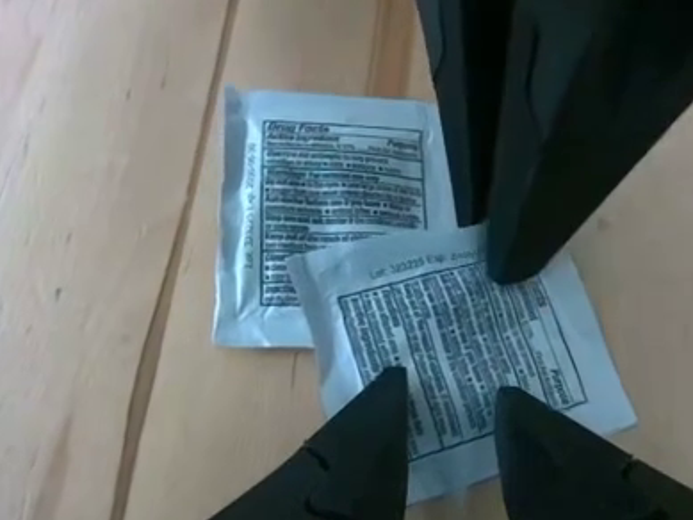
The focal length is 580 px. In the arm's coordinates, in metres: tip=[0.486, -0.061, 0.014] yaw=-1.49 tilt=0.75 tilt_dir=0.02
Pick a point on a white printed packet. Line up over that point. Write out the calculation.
White printed packet: pixel (339, 178)
Where the gripper would land: (450, 408)
Offset right in the picture ≈ -0.023 m
Offset up in the picture ≈ 0.048 m
Picture right, in the arm's axes = (cos(yaw), sin(yaw)) = (cos(-1.49), sin(-1.49)) = (0.081, -0.997)
Picture up, in the arm's axes = (-sin(yaw), cos(yaw)) = (0.997, 0.081)
Move = offset right * picture right + offset up * picture up = -0.023 * (0.081, -0.997) + 0.048 * (0.997, 0.081) = (0.046, 0.027) m
Target = tip + move = (0.486, -0.061) + (0.046, 0.027) = (0.532, -0.034) m
Distance to move = sqrt(0.046^2 + 0.027^2) = 0.053 m
Lined up already (within 0.02 m)? 0.053 >= 0.02, so no
